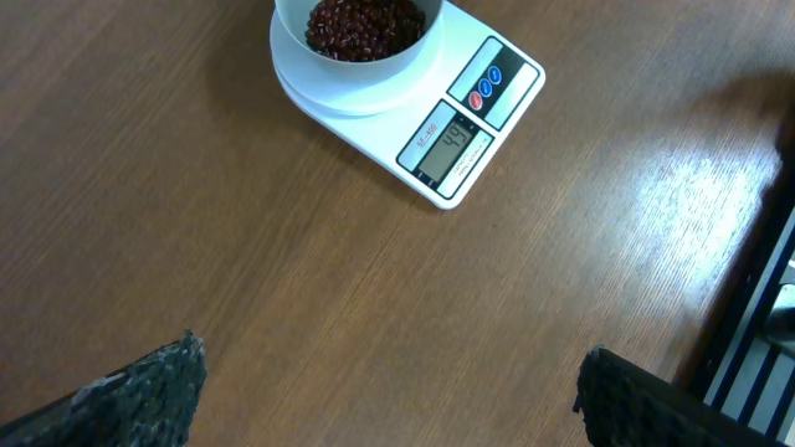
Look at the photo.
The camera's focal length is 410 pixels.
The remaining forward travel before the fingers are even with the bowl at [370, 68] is 22.6 centimeters.
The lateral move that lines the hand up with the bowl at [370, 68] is 1.9 centimeters to the left.
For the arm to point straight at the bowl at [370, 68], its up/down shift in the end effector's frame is 4.6 centimeters up.
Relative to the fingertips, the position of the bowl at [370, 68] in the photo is higher.
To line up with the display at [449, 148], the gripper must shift right.
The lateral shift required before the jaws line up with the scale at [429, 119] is 2.5 centimeters to the right.
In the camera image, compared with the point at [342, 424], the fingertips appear higher.
